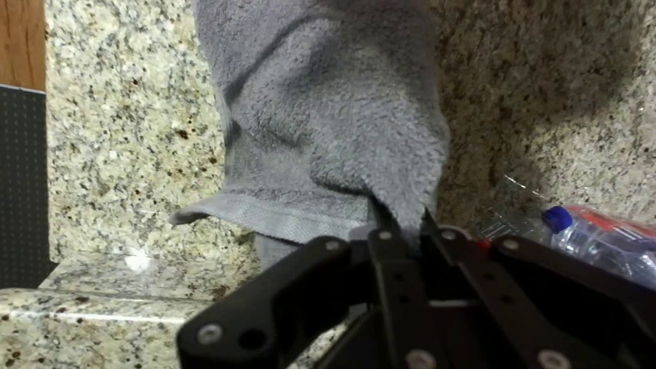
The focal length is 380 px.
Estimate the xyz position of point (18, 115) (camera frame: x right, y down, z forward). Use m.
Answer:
(-0.937, -0.212, 1.131)

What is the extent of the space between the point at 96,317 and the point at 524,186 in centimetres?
50.8

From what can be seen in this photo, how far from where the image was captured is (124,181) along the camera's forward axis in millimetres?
413

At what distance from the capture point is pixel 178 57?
0.378m

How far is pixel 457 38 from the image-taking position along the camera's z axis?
416 mm

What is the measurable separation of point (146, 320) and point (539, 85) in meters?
0.498

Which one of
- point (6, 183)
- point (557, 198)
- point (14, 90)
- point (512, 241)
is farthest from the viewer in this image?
point (6, 183)

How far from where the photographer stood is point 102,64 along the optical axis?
14.57 inches

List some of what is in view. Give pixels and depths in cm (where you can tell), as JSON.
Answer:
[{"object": "blue-capped bottle", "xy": [610, 240], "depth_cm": 43.2}, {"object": "grey towel", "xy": [332, 118]}]

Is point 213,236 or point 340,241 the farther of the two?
point 213,236

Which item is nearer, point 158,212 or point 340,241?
point 340,241

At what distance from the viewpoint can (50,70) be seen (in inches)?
14.39

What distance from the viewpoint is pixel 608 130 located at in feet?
1.601

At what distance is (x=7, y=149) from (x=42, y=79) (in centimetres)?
25.2

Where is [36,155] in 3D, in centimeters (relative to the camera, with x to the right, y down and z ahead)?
(-92.1, -9.4, 117.9)

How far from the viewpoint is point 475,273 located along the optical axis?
0.102m

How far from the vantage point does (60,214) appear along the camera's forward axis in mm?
415
